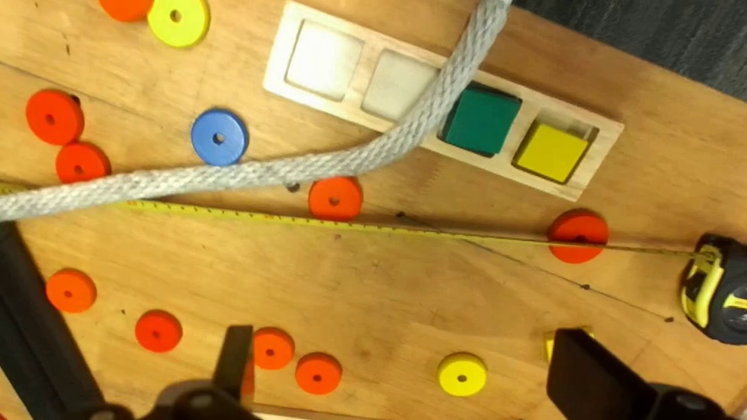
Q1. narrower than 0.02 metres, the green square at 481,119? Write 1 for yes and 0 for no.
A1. 0

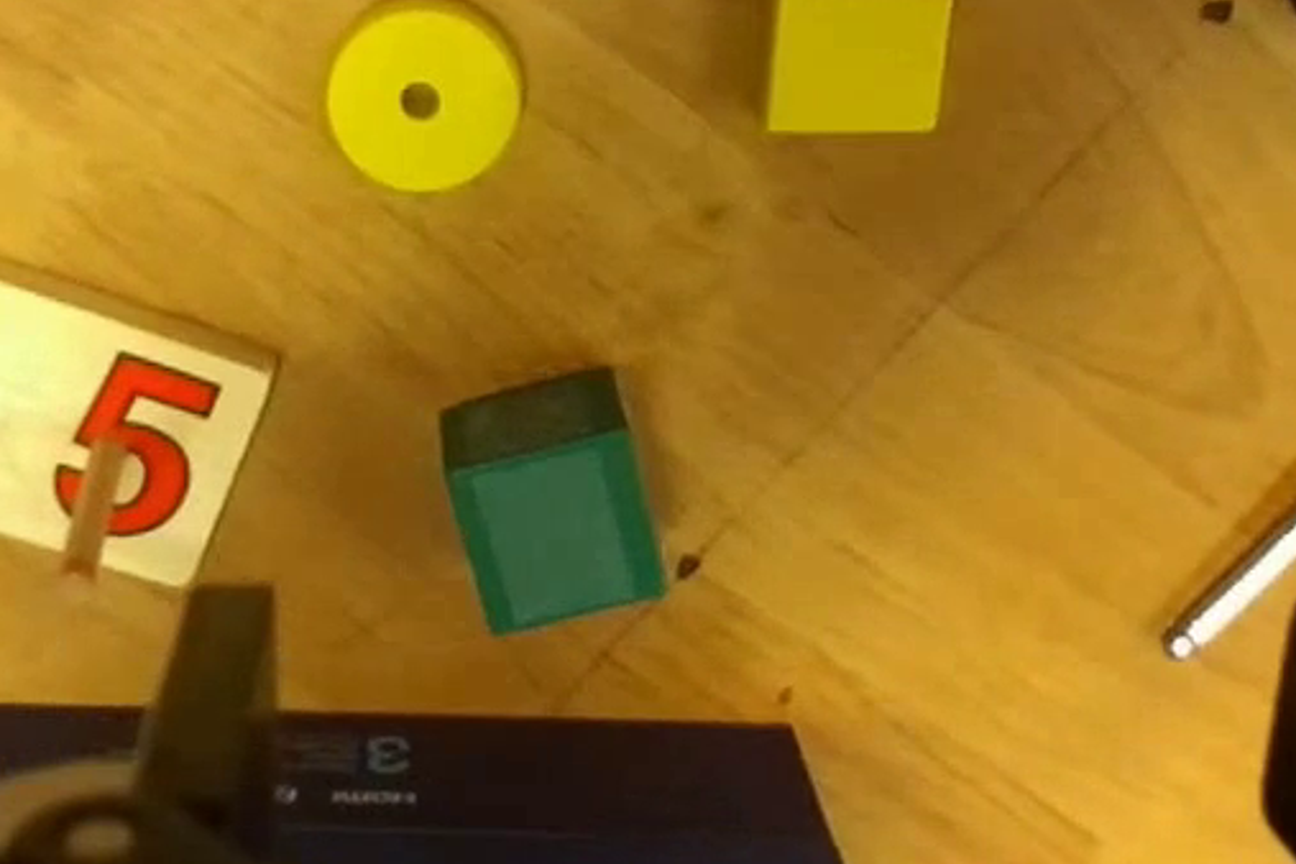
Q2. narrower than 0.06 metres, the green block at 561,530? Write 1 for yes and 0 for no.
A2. 1

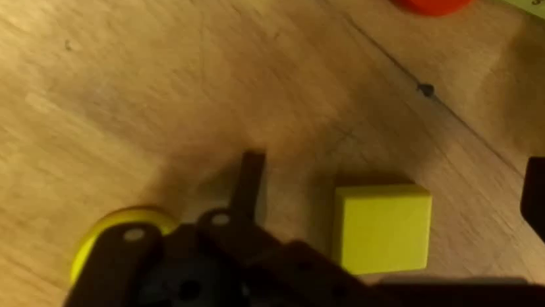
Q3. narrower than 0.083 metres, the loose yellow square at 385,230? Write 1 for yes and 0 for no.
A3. 1

